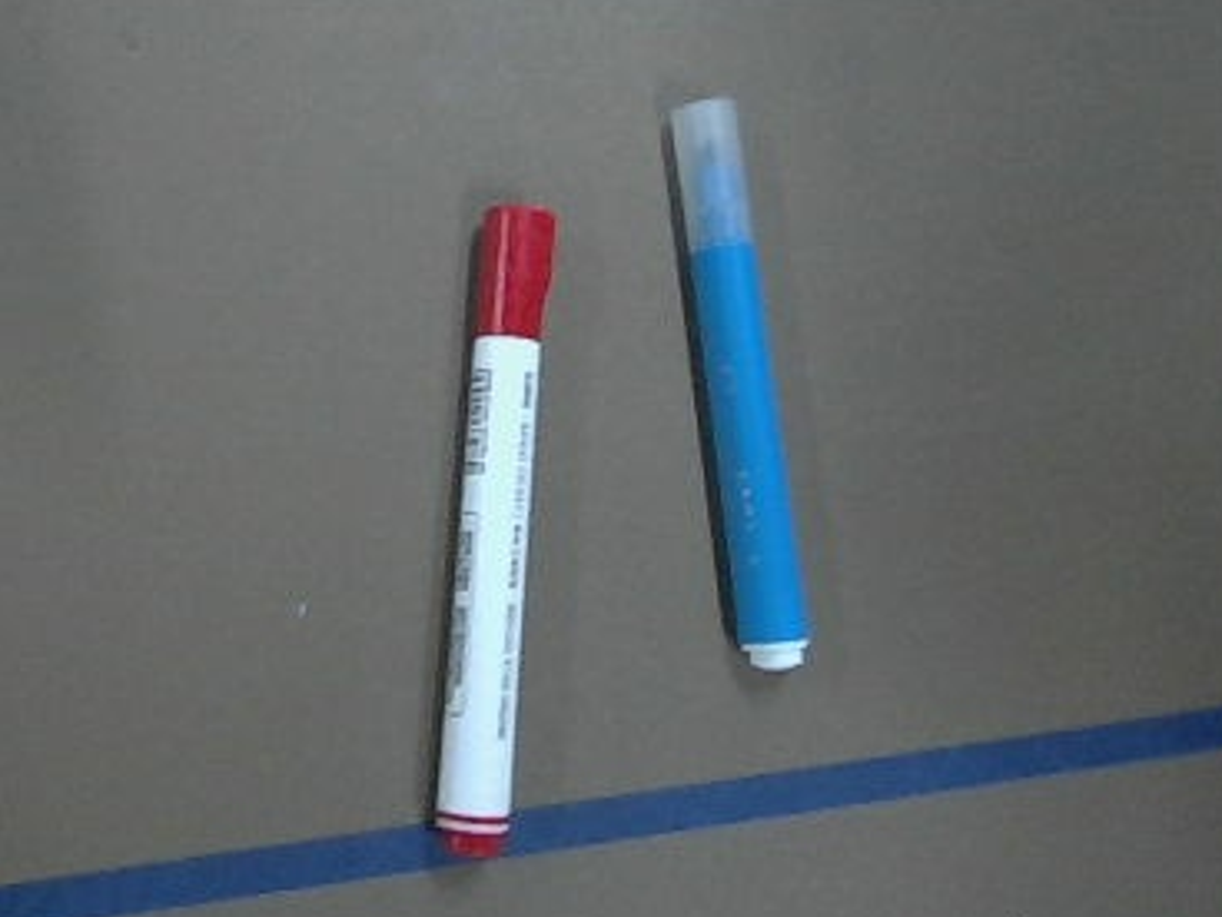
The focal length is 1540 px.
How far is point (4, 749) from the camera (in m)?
0.33
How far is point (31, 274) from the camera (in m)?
0.34
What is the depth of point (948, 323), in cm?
37.9
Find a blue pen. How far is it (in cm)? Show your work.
Location: (702, 127)
Opposite edges: (698, 100), (778, 669)
Apparent span = sqrt((778 - 698)^2 + (669 - 100)^2) = 575 px
Real span ≈ 13.3 cm
Depth = focal length * real span / apparent span = 1540 * 13.3 / 575 = 35.6 cm
